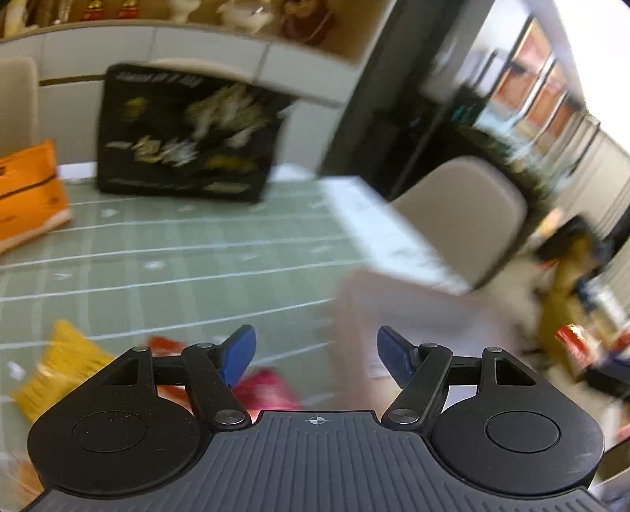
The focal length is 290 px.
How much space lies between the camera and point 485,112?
70.73 inches

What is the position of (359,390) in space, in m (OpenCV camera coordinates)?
(0.033, 0.096, 0.202)

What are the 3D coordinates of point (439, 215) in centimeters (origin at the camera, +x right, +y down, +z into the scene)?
(43.2, -15.6, 95.2)

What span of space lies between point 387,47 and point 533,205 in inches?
80.98

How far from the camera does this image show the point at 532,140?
1820 mm

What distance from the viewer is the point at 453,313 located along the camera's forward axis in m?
0.329

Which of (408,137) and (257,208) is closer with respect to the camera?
(257,208)

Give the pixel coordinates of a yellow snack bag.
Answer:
(59, 370)

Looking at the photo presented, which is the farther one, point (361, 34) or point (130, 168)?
point (361, 34)

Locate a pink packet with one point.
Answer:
[268, 390]

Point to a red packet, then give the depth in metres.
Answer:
(167, 345), 0.207 metres

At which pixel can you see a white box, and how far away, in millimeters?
(414,315), 318 millimeters

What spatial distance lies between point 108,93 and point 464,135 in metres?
2.081

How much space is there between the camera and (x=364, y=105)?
267.4 centimetres

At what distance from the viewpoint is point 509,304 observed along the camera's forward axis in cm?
208.1

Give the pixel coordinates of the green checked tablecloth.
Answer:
[177, 260]

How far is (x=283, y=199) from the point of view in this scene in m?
0.427

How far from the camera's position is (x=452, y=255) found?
0.908 metres

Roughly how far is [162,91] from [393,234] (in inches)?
15.57

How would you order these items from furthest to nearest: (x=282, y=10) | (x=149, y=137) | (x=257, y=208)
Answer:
(x=282, y=10)
(x=257, y=208)
(x=149, y=137)

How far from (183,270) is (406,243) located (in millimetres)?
344

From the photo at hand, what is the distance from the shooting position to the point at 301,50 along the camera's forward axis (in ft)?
3.025
